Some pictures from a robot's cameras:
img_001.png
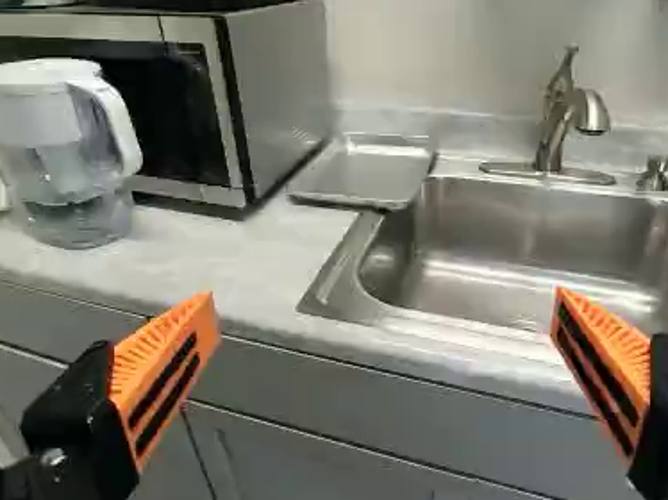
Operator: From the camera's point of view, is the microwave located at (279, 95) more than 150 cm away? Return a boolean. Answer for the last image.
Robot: False
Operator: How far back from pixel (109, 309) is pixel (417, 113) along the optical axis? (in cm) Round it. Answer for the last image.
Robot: 29 cm.
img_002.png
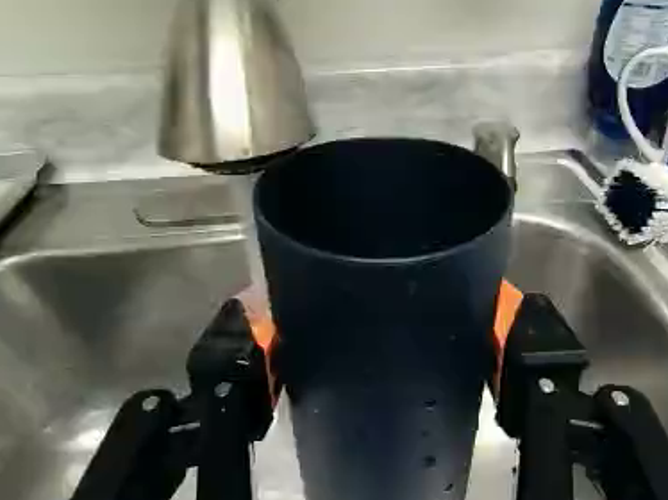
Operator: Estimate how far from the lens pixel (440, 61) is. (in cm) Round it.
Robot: 40 cm.
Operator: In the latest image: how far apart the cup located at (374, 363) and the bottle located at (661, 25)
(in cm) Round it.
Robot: 39 cm.
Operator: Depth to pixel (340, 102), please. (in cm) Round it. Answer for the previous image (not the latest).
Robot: 98 cm.
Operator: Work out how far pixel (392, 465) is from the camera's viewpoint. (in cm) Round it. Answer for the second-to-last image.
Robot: 60 cm.
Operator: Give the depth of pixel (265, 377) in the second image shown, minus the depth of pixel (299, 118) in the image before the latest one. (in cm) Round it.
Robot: -67 cm.
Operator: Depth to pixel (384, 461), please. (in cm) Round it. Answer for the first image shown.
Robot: 60 cm.
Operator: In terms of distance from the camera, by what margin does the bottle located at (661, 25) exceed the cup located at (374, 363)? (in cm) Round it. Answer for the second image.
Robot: 19 cm.
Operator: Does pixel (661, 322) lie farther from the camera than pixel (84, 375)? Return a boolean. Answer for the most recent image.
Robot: False
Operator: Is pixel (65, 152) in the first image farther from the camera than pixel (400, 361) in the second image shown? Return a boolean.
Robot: True
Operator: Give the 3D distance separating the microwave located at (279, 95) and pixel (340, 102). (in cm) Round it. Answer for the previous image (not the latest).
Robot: 28 cm.
